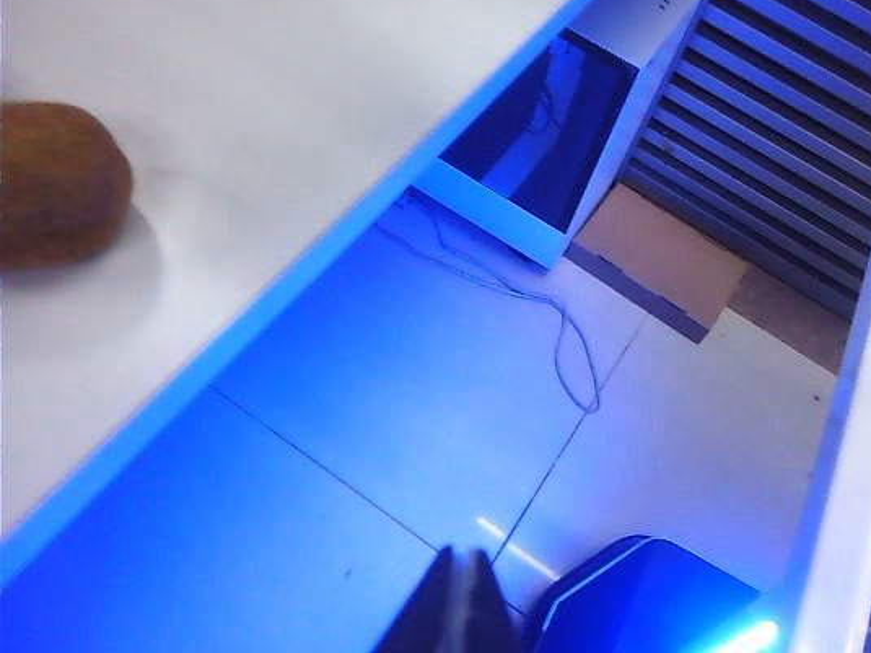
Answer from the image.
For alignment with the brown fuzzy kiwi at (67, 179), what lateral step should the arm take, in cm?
left by 14.0
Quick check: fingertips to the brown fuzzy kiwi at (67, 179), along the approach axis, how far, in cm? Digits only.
15.3
